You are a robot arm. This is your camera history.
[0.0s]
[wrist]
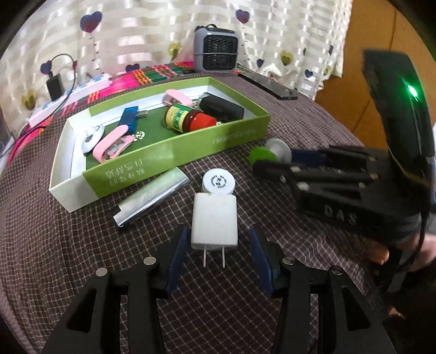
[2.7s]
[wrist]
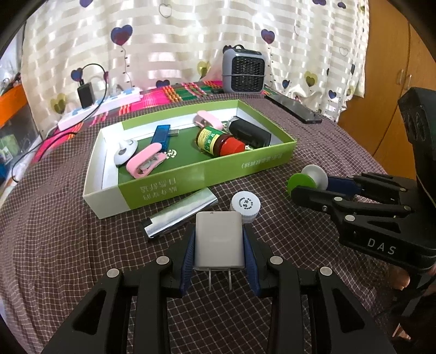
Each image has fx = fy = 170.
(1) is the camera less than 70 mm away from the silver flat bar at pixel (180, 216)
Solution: Nope.
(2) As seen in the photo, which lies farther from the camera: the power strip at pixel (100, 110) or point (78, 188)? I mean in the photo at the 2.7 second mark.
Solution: The power strip at pixel (100, 110).
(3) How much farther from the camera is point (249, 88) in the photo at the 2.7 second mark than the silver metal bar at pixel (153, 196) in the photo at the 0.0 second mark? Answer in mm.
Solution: 246 mm.
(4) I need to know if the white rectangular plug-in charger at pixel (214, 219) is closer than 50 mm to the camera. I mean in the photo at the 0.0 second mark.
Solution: Nope.
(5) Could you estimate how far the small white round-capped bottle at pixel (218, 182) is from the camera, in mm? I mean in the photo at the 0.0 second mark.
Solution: 134 mm.
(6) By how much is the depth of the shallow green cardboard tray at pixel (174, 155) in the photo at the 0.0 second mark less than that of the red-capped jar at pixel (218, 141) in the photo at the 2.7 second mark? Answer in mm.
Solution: 40 mm.
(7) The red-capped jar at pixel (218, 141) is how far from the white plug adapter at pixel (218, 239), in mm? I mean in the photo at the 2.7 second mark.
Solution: 115 mm.
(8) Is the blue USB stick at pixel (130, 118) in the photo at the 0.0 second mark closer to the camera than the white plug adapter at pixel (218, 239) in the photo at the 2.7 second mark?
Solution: Nope.
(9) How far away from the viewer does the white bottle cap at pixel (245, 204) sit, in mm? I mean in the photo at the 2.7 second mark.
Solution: 144 mm.
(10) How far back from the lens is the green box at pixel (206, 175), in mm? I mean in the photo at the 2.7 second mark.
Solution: 159 mm.
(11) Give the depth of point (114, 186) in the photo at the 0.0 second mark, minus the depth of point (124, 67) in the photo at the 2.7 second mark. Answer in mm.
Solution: -216 mm.
